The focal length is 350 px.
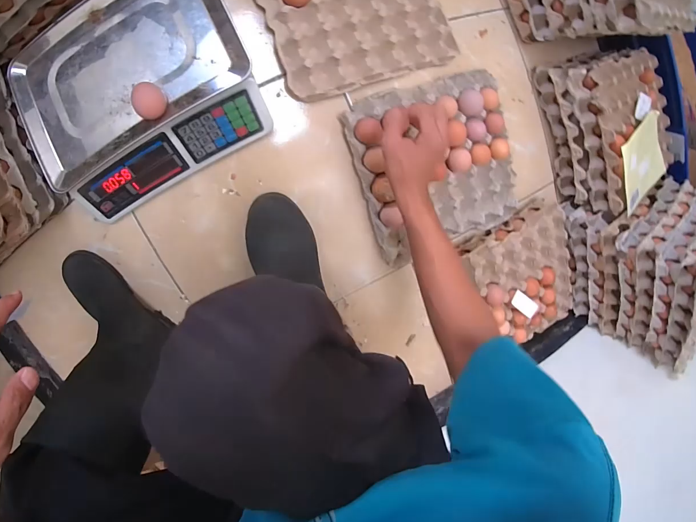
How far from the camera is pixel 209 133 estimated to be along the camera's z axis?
17.69 inches

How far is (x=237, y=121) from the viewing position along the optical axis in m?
0.455

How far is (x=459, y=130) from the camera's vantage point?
0.532m

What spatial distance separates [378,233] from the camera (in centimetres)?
60.9

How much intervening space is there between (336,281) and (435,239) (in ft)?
0.850

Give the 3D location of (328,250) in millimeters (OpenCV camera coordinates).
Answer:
(-33, -19, 616)

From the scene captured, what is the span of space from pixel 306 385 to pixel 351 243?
1.520ft

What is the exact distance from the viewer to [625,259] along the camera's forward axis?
543 millimetres

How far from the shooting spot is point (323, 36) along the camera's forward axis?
467 millimetres

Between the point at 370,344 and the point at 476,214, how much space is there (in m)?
0.335

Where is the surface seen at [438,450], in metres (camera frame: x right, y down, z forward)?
(0.091, 0.188, 0.306)

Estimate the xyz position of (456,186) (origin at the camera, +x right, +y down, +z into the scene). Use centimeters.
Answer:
(20.6, -14.1, 63.6)

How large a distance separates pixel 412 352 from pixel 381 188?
1.277 feet

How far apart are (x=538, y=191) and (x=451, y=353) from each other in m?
0.486

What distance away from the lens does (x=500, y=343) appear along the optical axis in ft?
1.137

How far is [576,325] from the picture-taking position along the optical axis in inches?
30.83

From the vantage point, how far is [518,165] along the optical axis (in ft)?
2.200
